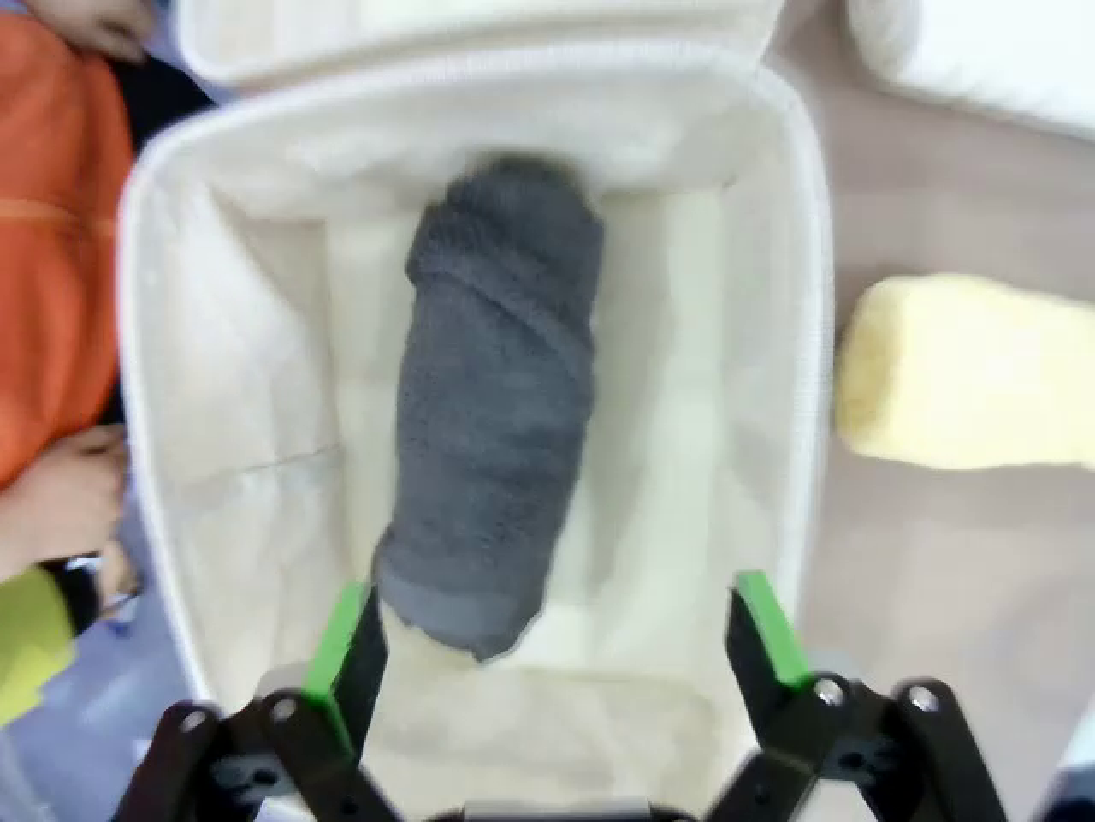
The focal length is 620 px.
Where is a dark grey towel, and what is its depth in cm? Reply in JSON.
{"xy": [503, 266], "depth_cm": 22.3}
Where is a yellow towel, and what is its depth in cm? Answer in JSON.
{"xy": [964, 372], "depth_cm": 20.5}
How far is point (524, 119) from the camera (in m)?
0.181
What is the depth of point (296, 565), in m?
0.284
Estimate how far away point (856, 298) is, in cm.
26.9
